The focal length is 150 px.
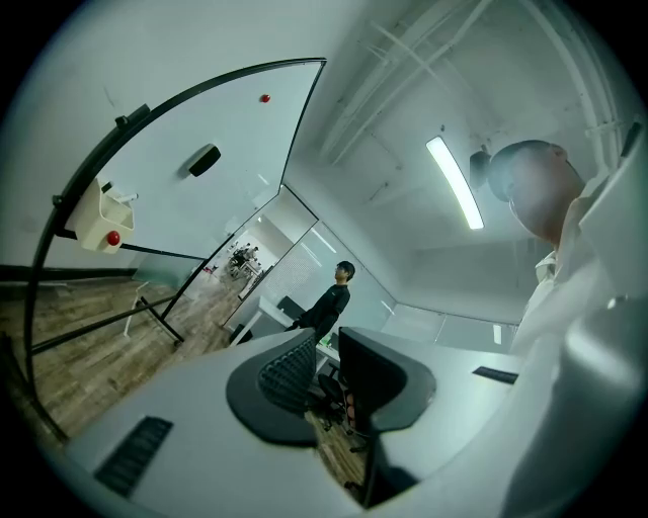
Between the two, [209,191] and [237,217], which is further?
[237,217]

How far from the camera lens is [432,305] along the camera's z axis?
2.26 meters

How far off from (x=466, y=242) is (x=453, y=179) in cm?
158.3

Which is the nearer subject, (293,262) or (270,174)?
(270,174)

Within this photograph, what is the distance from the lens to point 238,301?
3173mm

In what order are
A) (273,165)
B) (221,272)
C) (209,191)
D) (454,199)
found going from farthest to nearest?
1. (221,272)
2. (454,199)
3. (273,165)
4. (209,191)

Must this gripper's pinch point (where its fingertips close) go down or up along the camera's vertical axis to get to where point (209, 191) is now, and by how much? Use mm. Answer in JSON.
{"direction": "up", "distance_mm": 325}

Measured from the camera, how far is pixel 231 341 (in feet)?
5.52

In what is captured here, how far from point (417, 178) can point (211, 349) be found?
3.55 metres

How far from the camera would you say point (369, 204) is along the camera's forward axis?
285.9 cm

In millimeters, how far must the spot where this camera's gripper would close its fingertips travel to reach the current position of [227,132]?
611

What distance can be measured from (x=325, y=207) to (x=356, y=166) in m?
0.99

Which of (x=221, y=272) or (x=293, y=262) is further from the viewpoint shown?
(x=221, y=272)

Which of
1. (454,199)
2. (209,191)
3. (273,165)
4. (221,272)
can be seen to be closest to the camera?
(209,191)

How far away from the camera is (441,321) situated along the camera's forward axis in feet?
6.47

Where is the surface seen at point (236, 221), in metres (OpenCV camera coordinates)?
(-0.689, -0.258, 1.060)

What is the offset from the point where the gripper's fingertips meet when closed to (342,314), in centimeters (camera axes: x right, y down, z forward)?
(27.6, 96.3, 237.1)

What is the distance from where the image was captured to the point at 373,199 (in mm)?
2819

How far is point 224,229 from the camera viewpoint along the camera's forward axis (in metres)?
0.97

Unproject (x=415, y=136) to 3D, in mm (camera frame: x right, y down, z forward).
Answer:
(1172, -1555, 1521)

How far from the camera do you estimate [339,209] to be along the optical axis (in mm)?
2635

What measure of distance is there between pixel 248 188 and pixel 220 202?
0.21 m

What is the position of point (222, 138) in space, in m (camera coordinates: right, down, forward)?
(-0.339, -0.381, 0.366)

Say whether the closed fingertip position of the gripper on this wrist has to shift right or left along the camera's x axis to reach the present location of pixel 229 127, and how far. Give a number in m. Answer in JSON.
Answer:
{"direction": "left", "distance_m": 0.318}

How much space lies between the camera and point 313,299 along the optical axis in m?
2.35

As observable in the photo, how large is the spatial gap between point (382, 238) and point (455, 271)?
1.52m

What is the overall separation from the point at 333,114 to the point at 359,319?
136.20 inches
